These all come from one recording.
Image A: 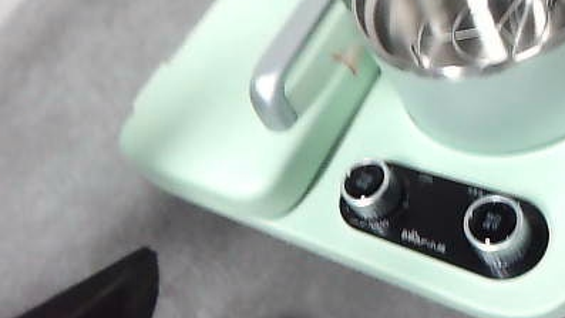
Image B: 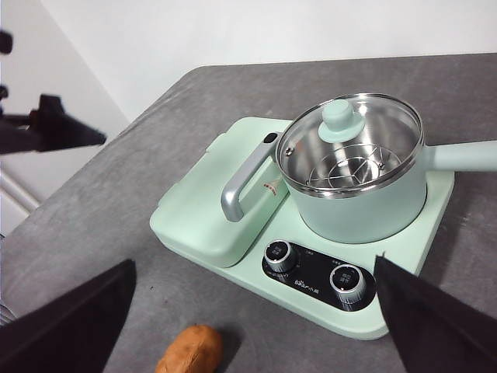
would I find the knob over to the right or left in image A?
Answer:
right
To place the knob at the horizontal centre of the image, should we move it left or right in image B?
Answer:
left
